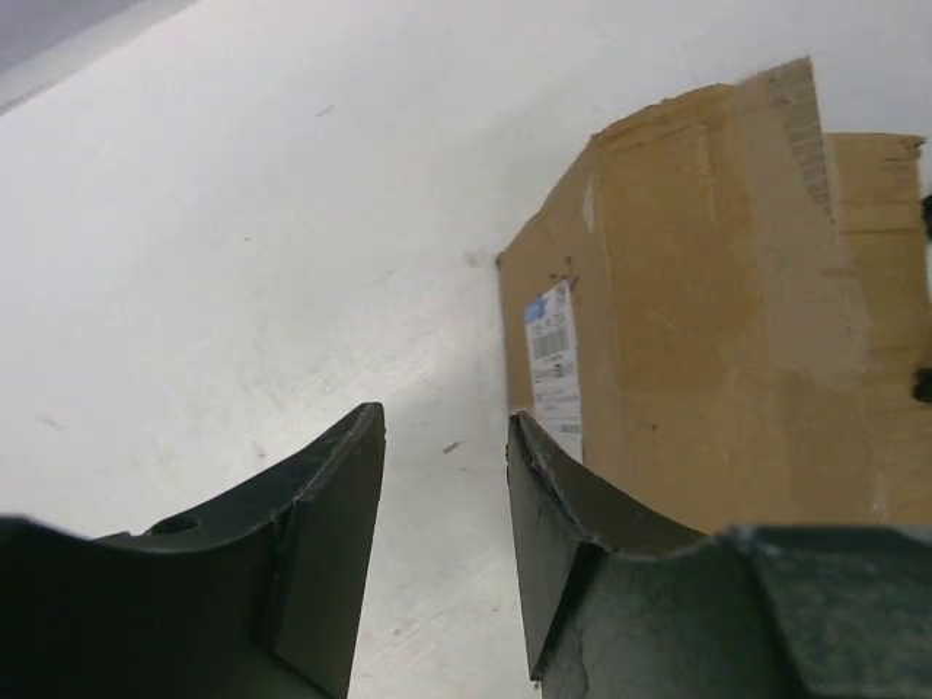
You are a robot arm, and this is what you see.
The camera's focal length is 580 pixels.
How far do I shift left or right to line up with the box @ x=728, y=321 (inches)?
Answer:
right: 3.7 in
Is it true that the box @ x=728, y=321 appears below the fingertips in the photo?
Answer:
no
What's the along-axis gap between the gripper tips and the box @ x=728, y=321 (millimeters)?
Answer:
51 mm
